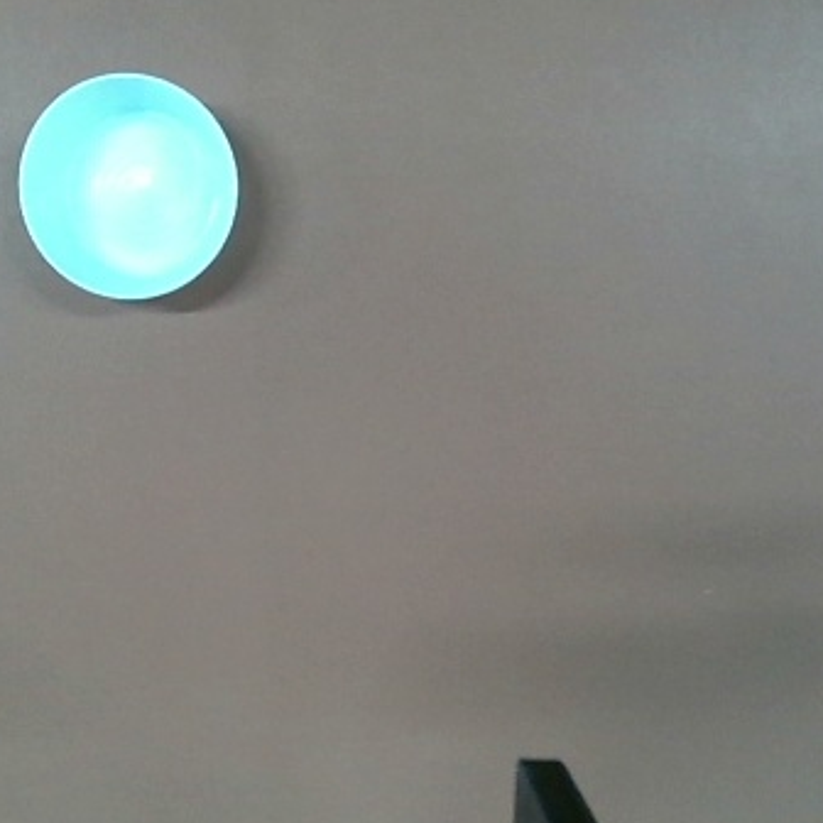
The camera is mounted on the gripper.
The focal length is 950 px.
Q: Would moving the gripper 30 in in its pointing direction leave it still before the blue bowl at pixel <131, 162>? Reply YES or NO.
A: NO
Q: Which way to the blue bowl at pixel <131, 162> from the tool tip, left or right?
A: Left
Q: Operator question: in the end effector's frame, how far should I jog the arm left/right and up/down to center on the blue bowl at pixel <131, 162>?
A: Left: 3.4 in, up: 6.7 in
